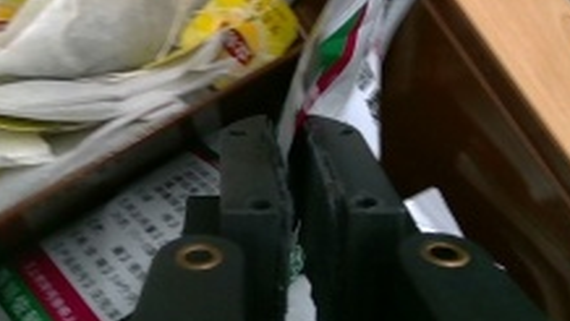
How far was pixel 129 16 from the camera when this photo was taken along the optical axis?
11.6 cm

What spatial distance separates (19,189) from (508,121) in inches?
4.39

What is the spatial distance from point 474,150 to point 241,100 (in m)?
0.069

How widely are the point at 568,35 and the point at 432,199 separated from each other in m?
0.160

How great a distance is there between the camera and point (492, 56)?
140 millimetres

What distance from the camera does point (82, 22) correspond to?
4.35 inches

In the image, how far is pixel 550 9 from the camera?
27.0cm

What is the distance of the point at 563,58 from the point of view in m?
0.263

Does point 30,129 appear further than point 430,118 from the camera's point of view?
No

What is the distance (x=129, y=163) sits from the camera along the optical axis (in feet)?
0.376

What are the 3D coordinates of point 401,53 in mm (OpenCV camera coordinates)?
(30, -29, 152)

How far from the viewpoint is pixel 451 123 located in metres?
0.154

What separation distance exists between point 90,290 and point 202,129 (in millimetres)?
43

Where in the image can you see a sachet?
(364, 6)

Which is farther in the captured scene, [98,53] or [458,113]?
[458,113]

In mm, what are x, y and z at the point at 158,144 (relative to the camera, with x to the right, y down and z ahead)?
(-26, -3, 116)

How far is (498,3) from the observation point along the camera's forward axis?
0.253 meters
